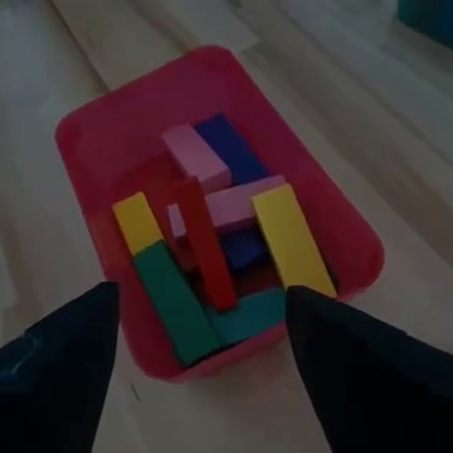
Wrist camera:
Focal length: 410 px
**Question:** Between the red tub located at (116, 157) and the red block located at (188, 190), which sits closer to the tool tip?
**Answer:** The red block.

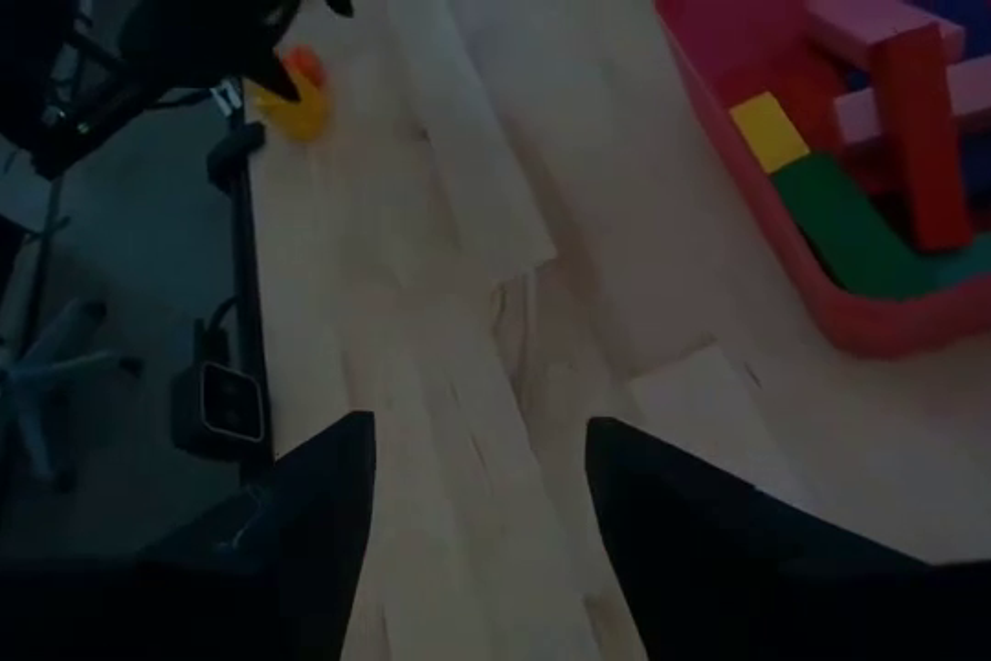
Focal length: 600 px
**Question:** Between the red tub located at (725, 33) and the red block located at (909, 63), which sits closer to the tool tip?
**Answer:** The red block.

